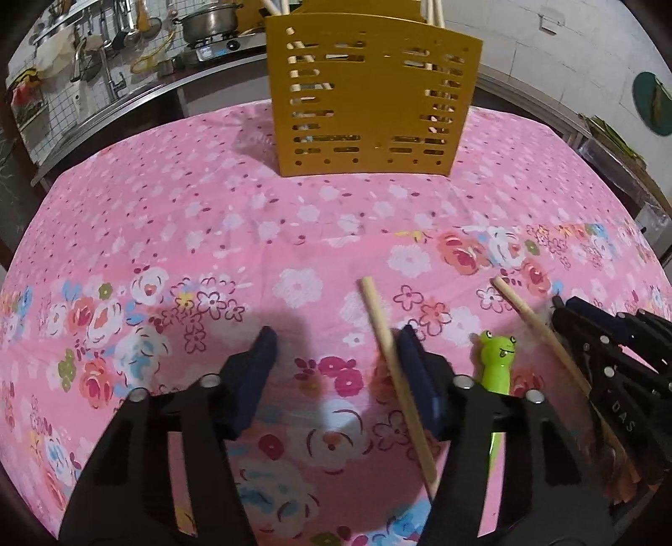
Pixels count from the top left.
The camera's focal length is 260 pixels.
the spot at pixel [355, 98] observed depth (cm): 15.1
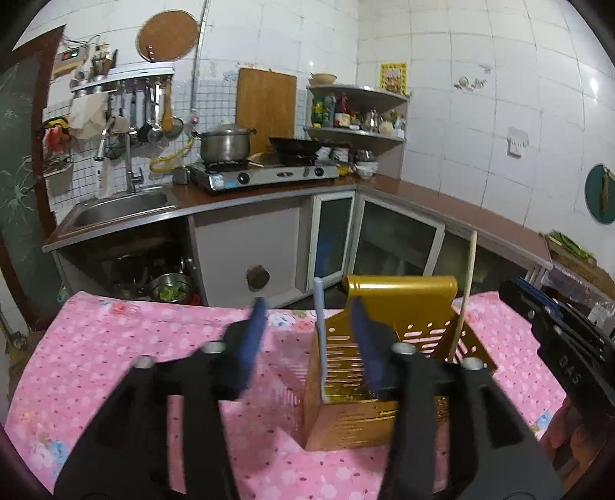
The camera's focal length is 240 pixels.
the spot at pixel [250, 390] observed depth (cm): 23.3
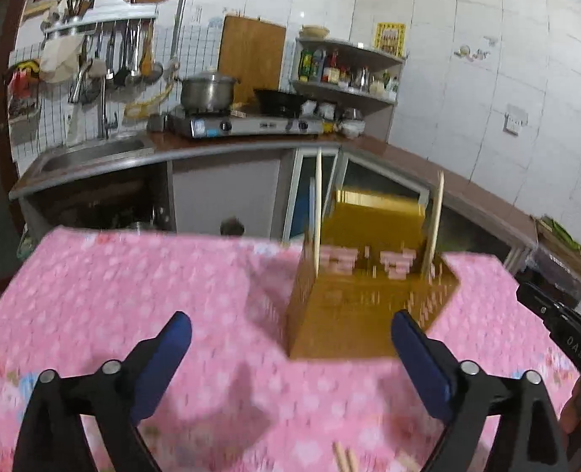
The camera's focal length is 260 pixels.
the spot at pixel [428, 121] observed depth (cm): 141.1
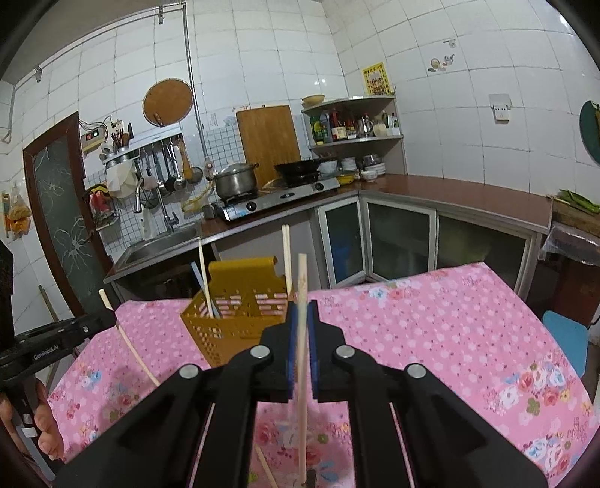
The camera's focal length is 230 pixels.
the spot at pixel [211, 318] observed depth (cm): 26.6
